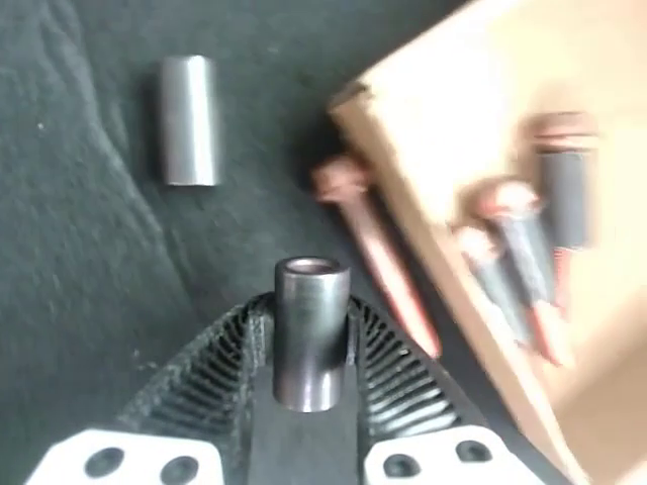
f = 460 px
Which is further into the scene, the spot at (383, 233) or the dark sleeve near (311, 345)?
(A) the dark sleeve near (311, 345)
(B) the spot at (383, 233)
B

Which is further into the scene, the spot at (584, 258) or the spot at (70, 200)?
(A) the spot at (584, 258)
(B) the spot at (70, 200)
A

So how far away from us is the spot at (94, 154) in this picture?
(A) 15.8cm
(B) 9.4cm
A

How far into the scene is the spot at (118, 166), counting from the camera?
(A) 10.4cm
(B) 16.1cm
B

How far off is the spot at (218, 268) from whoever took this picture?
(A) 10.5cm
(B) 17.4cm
B

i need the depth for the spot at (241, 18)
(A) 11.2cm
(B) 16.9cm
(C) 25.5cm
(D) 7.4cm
B

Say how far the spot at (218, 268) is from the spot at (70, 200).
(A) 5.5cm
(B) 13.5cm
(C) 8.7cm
A

